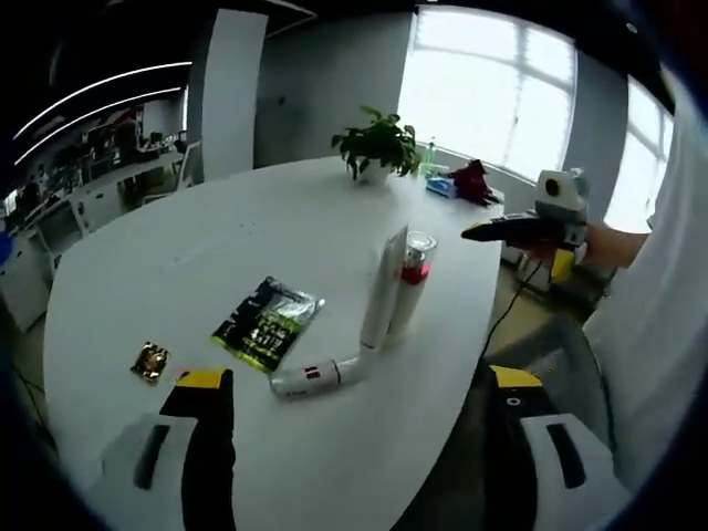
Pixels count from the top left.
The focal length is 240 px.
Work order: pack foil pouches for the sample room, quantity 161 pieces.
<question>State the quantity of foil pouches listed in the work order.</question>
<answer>The work order lists 161 pieces.</answer>
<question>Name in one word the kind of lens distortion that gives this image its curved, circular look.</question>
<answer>Fisheye</answer>
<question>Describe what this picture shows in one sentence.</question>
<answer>A wide-angle view of an office shows a white table holding a plant, shiny packets and white containers, with gripper jaws in the foreground and another handheld device at the right.</answer>
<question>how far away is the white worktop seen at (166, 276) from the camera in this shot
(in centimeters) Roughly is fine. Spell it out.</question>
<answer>thirty-seven centimetres</answer>
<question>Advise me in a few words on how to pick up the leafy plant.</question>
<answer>Lift by the pot, not the leaves.</answer>
